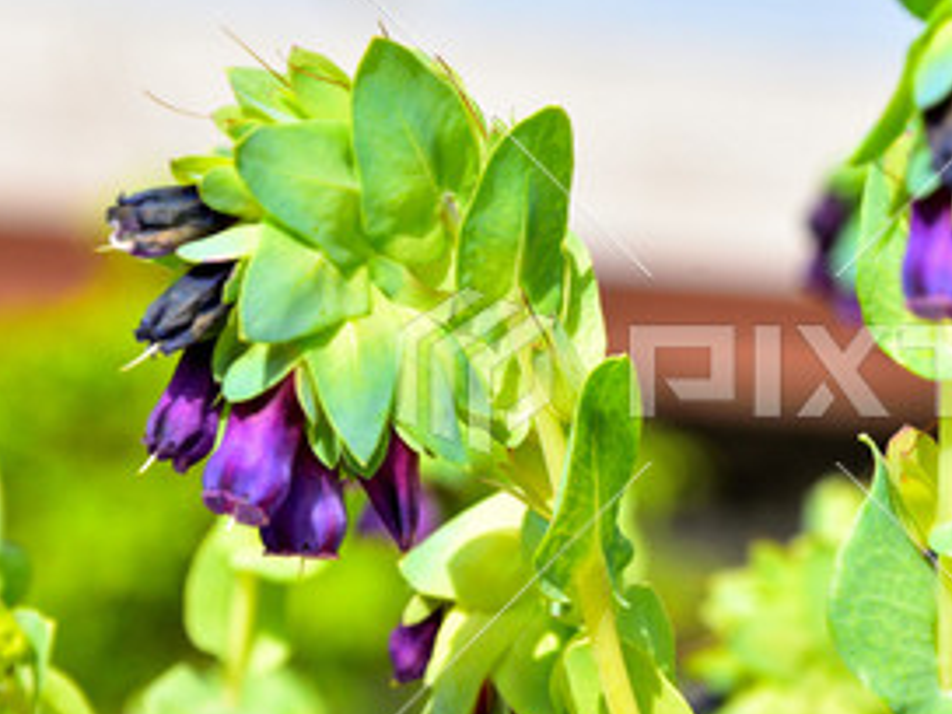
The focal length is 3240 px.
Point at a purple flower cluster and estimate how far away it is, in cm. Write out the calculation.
Position in the image: (253, 428)
Endpoints: (113, 208), (337, 547)
Span in pixels = √((337 − 113)² + (547 − 208)²) = 406 px
Actual span ≈ 5.3 cm
Depth = focal length × actual span / span in pixels = 3240 × 5.3 / 406 = 42.3 cm
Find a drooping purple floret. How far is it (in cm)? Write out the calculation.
Position in the image: (257, 456)
Endpoints: (232, 516), (292, 379)
Span in pixels = √((292 − 232)² + (516 − 379)²) = 150 px
Actual span ≈ 1.9 cm
Depth = focal length × actual span / span in pixels = 3240 × 1.9 / 150 = 41.0 cm
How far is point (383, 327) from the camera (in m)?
0.413
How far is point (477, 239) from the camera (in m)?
0.409
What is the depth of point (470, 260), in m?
0.408
